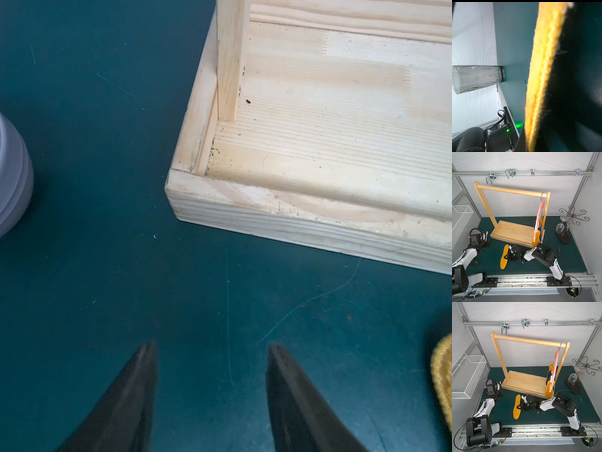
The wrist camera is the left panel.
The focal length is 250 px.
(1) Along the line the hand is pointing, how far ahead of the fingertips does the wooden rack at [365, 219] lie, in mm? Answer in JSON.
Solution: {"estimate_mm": 72}
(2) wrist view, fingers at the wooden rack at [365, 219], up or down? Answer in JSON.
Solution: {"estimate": "up"}
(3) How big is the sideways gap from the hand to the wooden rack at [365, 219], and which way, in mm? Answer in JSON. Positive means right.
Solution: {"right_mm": 90}
